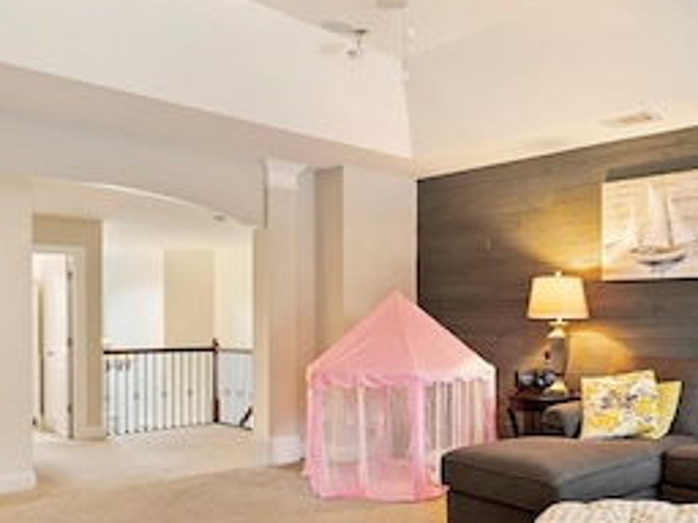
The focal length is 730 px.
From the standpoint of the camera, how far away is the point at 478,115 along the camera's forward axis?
5.07m

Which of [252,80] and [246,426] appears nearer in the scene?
[252,80]

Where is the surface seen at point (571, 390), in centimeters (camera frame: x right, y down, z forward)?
(162, 94, 503)

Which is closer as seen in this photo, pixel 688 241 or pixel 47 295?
pixel 688 241

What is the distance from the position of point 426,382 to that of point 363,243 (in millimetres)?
1899

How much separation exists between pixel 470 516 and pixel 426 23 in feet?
9.33

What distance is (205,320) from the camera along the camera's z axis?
12265 millimetres

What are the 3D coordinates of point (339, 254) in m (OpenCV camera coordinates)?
(-0.02, -0.04, 6.25)

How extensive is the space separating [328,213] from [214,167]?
95 centimetres

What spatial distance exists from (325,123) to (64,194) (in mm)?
2917

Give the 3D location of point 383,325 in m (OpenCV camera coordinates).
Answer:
(0.28, 0.47, 5.28)

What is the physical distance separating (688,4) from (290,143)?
2.94m

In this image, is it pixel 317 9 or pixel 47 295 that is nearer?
pixel 317 9

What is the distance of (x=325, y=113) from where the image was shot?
17.3 feet

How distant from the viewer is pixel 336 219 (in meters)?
6.29

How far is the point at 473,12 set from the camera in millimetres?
4242

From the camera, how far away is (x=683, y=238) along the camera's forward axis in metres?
4.55

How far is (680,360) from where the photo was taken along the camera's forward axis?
435 cm

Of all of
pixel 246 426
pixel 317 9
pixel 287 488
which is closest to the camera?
pixel 317 9

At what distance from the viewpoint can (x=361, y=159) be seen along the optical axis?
19.7 feet

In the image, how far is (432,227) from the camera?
653 centimetres

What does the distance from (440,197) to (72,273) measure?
163 inches

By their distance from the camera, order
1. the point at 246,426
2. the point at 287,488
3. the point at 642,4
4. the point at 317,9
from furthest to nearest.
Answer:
the point at 246,426, the point at 287,488, the point at 317,9, the point at 642,4
